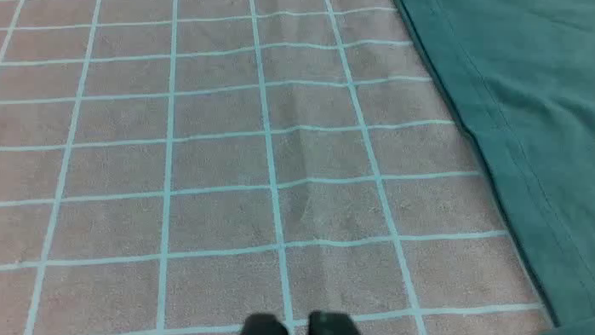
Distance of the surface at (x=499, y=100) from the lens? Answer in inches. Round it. 16 inches
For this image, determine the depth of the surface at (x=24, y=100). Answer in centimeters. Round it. 39 centimeters
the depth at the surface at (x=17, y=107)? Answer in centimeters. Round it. 39 centimeters
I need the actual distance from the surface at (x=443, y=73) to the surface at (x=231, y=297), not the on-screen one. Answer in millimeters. 188 millimeters
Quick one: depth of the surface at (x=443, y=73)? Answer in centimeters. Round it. 41 centimeters
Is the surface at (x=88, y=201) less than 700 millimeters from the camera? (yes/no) yes
